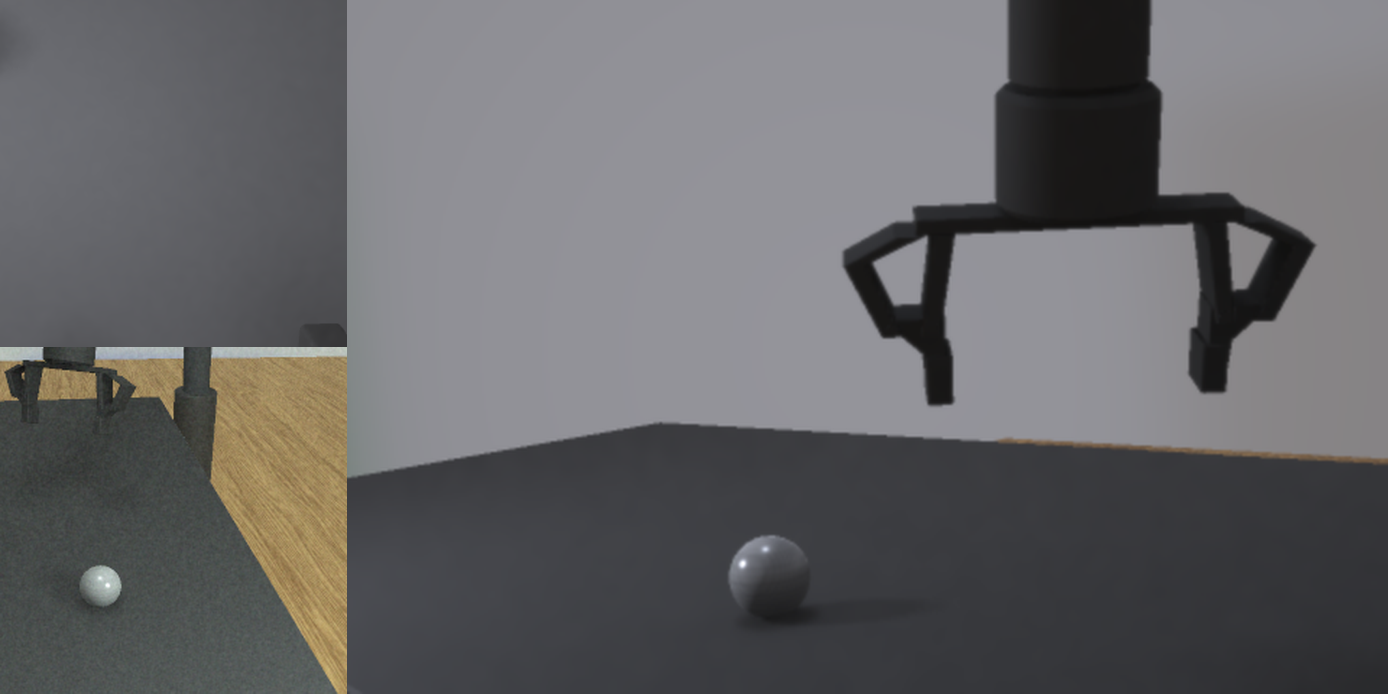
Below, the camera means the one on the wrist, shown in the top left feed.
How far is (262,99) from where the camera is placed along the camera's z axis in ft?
0.737

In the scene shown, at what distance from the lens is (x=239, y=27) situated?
0.227 metres

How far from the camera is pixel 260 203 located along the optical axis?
22.1cm

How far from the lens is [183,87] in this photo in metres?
0.225

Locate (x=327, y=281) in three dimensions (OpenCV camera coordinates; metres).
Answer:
(0.075, 0.053, 0.218)

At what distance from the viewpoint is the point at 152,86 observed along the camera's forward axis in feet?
0.738

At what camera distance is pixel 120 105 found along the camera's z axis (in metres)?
0.224

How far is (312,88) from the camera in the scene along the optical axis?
0.739ft

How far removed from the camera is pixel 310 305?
217 millimetres

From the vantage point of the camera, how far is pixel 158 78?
22.5cm

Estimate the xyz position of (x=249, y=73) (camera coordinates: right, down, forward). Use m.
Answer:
(0.038, -0.050, 0.226)
